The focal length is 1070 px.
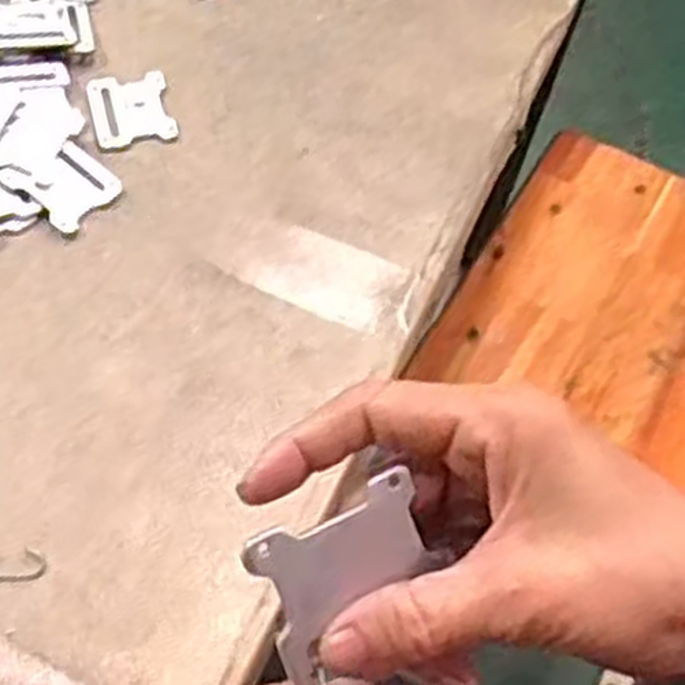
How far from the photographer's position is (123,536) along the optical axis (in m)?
0.47

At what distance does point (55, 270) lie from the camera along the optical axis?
0.53m

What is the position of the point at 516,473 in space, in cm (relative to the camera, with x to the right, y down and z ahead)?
(4.4, 3.3, 27.5)

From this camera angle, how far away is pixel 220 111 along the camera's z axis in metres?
0.59

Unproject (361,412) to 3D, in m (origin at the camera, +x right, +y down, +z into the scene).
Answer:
(0.005, 0.018, 0.287)

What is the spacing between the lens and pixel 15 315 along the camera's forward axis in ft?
1.69

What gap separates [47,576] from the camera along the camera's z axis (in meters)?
0.45

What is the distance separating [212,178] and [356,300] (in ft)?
0.35

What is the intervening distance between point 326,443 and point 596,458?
0.229ft

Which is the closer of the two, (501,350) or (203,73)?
(203,73)

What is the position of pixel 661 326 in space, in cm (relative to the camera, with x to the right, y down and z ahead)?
(21.6, -1.2, 74.1)

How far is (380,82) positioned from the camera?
615mm

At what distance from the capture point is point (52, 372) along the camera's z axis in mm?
502

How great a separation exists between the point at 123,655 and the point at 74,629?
0.02 metres

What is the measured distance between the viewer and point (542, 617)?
0.864 feet

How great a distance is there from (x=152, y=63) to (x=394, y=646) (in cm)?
42.9

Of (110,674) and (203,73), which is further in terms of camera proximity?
(203,73)

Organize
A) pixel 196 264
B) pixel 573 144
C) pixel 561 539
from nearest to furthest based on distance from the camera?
pixel 561 539 < pixel 196 264 < pixel 573 144

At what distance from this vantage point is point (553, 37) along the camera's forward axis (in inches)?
25.76

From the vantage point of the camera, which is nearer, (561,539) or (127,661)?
(561,539)

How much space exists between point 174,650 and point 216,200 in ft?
0.77

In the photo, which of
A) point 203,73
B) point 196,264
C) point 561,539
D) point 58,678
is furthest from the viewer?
point 203,73

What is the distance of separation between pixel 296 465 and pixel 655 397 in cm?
47.6
